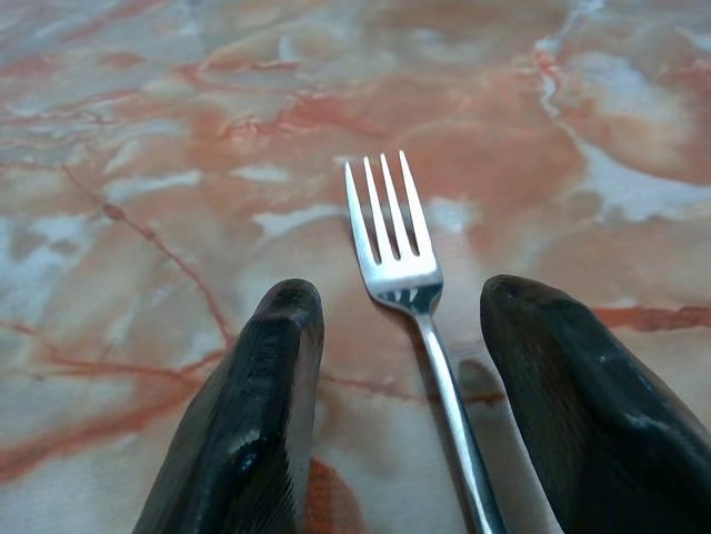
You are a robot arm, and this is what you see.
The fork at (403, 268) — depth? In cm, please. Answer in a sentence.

The depth of the fork at (403, 268) is 13.6 centimeters.

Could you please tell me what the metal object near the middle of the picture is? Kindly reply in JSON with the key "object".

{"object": "fork"}

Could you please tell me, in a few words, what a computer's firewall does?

Filters network traffic for security

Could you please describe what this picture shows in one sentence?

A silver fork lies on a surface with an orange, white and grey marbled pattern, with two black gripper fingers on either side of its handle.

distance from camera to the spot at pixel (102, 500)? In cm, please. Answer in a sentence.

The spot at pixel (102, 500) is at a depth of 10.3 centimeters.

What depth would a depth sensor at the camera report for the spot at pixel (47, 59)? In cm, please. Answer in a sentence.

The spot at pixel (47, 59) lies at roughly 25.9 centimeters from the camera.

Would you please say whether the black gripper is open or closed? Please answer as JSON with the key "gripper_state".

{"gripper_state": "open"}

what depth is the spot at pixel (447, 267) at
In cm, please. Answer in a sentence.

Measured from the camera, the spot at pixel (447, 267) is 14.0 centimeters away.

